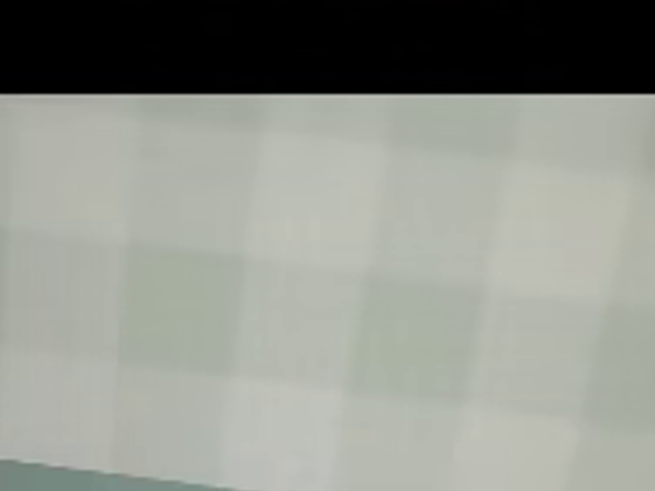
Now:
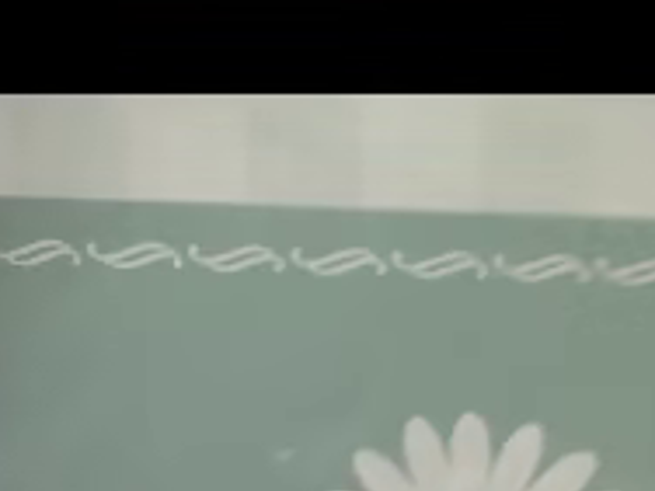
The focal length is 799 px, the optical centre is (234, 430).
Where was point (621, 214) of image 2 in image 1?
out of view
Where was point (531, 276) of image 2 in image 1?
out of view
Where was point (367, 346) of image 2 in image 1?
out of view
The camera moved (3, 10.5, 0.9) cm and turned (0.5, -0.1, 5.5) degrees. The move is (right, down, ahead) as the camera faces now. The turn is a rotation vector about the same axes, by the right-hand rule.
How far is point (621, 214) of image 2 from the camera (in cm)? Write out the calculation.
In image 1: out of view, so can't triangulate
Depth by eye ~ 27.9 cm
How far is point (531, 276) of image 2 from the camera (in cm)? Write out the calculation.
In image 1: out of view, so can't triangulate
Depth by eye ~ 28.2 cm
